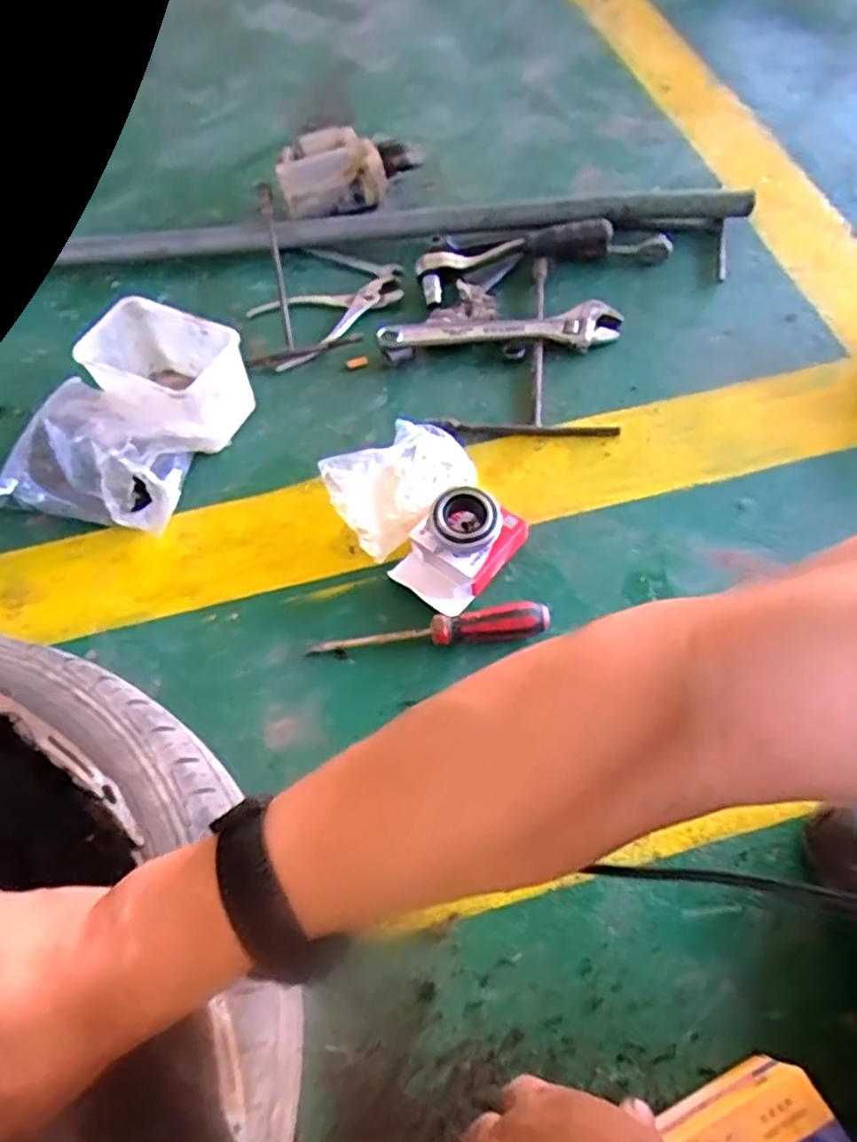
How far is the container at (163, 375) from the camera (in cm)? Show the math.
Edge pixels: (89, 330), (253, 412)
True size across the view ≈ 20.4 cm
Apparent size = √((253 − 89)² + (412 − 330)²) = 183 px
Focal length ≈ 700 px
Depth = focal length × true size ÷ apparent size = 700 × 20.4 ÷ 183 = 78.0 cm
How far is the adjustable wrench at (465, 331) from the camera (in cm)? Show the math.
Edge pixels: (379, 345), (622, 322)
True size across the view ≈ 29.1 cm
Apparent size = √((622 − 379)² + (345 − 322)²) = 244 px
Depth = focal length × true size ÷ apparent size = 700 × 29.1 ÷ 244 = 83.5 cm
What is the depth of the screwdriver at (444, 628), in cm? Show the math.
Edge pixels: (311, 646), (550, 617)
True size across the view ≈ 22.2 cm
Apparent size = √((550 − 311)² + (646 − 617)²) = 241 px
Depth = focal length × true size ÷ apparent size = 700 × 22.2 ÷ 241 = 64.5 cm
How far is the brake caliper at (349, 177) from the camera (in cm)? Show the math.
Edge pixels: (276, 178), (421, 158)
True size across the view ≈ 20.2 cm
Apparent size = √((421 − 276)² + (178 − 158)²) = 146 px
Depth = focal length × true size ÷ apparent size = 700 × 20.2 ÷ 146 = 96.8 cm
